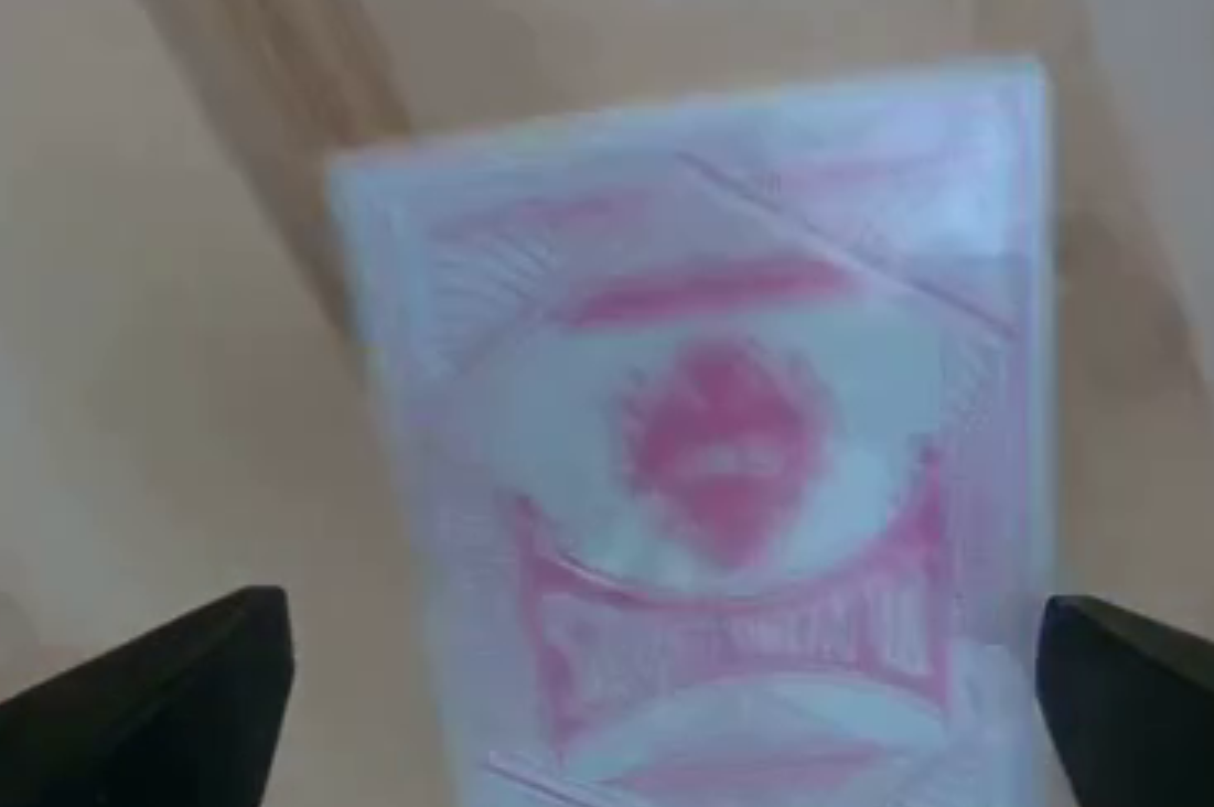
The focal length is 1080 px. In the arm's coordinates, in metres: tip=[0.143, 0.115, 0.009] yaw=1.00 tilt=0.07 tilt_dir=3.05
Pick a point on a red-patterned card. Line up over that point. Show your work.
Red-patterned card: pixel (709, 497)
Spot straight below the gripper: (676, 607)
Error right in the image ≈ 0.003 m
Error up in the image ≈ 0.012 m
Image right, in the arm's axes = (cos(yaw), sin(yaw)) = (cos(1.00), sin(1.00)) = (0.540, 0.841)
Image up, in the arm's axes = (-sin(yaw), cos(yaw)) = (-0.841, 0.540)
Move = error right × image right + error up × image up = 0.003 × (0.540, 0.841) + 0.012 × (-0.841, 0.540) = (-0.008, 0.009) m
New position = tip + move = (0.143, 0.115) + (-0.008, 0.009) = (0.135, 0.124) m
Distance to move = √((-0.008)² + 0.009²) = 0.012 m
Already lined up (within 0.02 m)? 0.012 < 0.02, so yes
